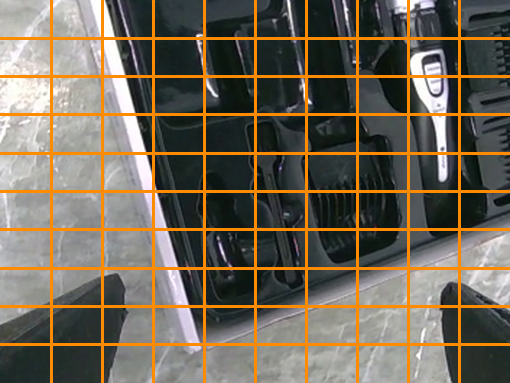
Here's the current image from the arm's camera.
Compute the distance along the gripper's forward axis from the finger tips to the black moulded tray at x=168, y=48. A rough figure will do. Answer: 7 inches
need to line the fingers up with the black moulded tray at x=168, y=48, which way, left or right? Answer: left
